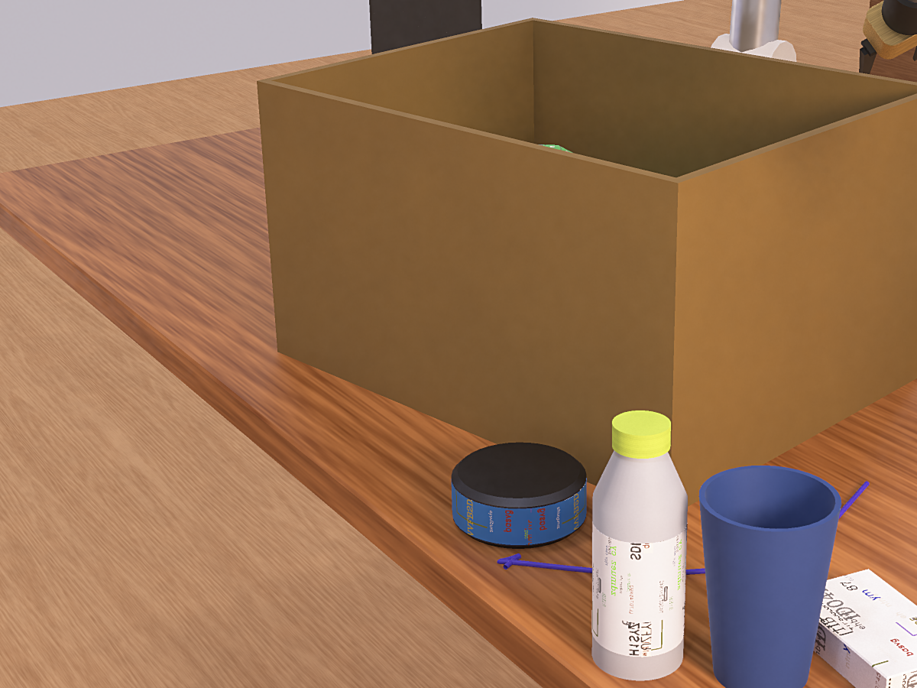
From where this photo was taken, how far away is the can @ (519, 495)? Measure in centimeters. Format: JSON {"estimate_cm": 98}
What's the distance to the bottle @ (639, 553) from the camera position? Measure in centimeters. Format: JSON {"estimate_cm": 83}
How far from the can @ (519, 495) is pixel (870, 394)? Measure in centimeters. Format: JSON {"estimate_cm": 32}
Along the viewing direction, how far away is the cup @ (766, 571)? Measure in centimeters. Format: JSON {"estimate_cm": 80}
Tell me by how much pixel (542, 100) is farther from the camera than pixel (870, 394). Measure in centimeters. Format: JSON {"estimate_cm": 24}
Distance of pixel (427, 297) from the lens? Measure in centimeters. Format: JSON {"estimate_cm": 113}
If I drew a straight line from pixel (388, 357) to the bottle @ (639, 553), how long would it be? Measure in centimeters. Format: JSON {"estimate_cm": 40}
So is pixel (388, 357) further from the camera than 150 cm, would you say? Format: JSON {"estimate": false}
